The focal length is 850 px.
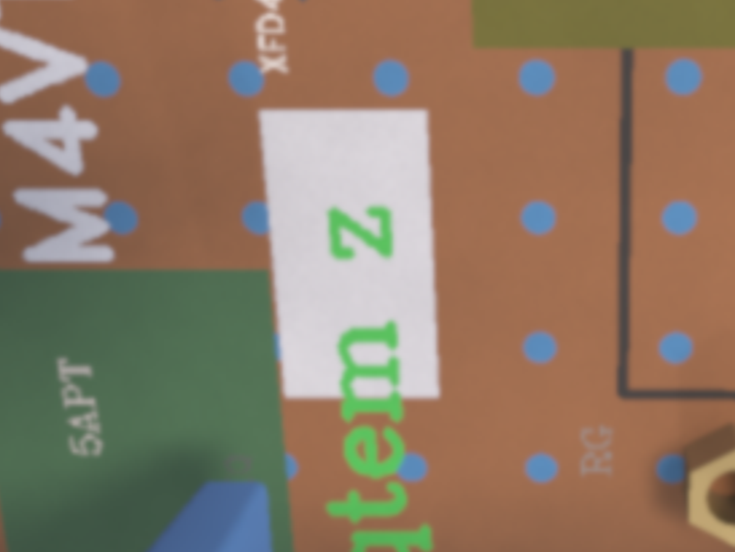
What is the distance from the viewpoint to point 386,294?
11.8 centimetres

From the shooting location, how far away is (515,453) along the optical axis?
0.402 feet

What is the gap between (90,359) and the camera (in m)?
0.132

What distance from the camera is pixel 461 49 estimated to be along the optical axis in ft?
0.341

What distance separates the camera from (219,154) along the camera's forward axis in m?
0.116

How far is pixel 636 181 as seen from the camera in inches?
4.11

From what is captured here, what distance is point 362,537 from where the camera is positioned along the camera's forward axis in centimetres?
13.3

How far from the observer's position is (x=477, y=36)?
10.3cm
